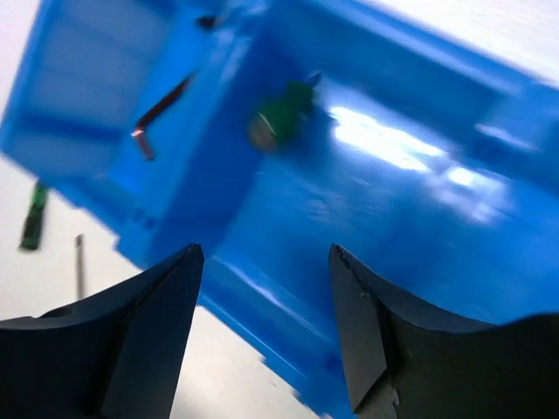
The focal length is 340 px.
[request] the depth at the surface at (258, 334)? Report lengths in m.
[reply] 0.268
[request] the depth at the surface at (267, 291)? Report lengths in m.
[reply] 0.317
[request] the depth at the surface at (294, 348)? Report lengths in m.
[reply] 0.275
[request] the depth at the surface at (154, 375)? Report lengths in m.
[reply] 0.094
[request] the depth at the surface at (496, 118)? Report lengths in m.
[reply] 0.159
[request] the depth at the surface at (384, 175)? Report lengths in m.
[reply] 0.274
